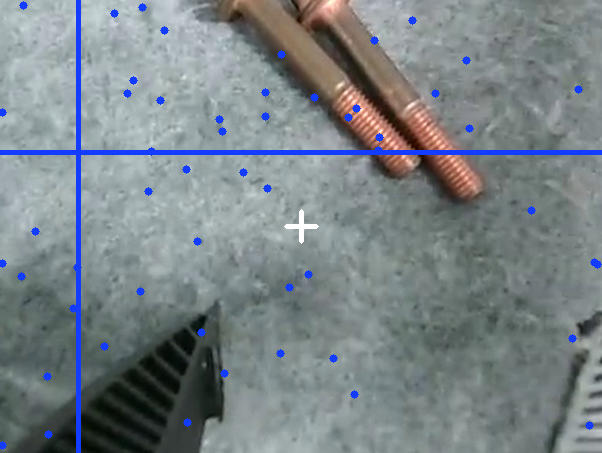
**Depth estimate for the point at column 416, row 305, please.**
18 cm

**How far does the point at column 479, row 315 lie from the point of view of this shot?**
18 cm

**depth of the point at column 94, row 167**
18 cm

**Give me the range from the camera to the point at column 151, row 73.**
19 cm

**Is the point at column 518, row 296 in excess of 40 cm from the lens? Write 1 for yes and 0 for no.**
0

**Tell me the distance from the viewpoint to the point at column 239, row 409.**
16 cm

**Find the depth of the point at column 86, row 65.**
18 cm

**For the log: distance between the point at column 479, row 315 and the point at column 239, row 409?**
7 cm

